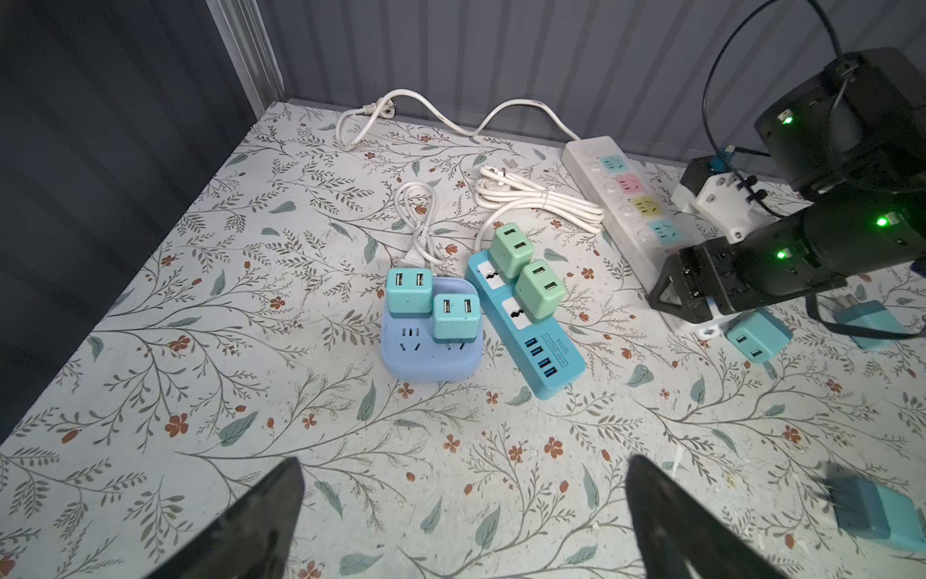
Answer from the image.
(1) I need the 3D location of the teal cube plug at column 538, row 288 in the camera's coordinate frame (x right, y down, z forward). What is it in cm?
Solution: (6.7, -0.1, 29.3)
